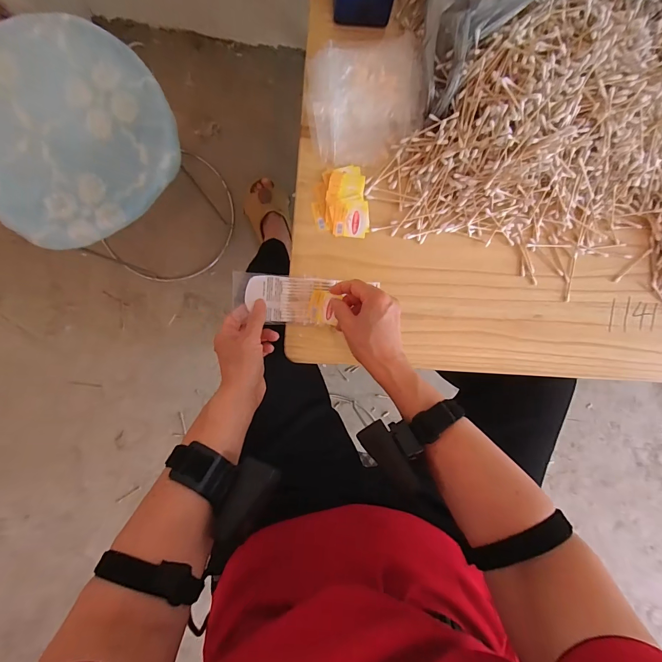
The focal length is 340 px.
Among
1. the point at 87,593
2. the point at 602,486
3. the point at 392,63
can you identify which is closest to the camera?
the point at 87,593

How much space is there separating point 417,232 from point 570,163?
0.204 meters

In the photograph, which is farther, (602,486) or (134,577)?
(602,486)

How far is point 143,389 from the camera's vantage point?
0.897 metres

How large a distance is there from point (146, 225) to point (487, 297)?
794 mm

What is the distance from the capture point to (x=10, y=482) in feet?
2.866

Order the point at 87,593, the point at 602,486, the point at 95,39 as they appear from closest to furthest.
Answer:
the point at 87,593
the point at 95,39
the point at 602,486

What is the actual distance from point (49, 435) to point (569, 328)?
117.0 cm

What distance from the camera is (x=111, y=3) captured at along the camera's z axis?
76.6 centimetres

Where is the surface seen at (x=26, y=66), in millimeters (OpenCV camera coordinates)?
(-406, -353, 458)

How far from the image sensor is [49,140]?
0.475 metres

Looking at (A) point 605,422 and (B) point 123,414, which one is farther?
(A) point 605,422

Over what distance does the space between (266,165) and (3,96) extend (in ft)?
1.794

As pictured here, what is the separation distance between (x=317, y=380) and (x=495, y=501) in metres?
0.312

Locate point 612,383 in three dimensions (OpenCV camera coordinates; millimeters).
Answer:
(830, 153, 1010)

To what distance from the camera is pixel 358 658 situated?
0.209 metres

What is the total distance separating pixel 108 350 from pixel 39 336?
0.186 m

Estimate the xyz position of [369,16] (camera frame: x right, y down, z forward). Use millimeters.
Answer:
(46, -382, 417)

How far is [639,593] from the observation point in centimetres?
103.3

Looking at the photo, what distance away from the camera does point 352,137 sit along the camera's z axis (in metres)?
0.433

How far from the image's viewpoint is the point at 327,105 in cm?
41.4

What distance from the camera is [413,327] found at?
460mm
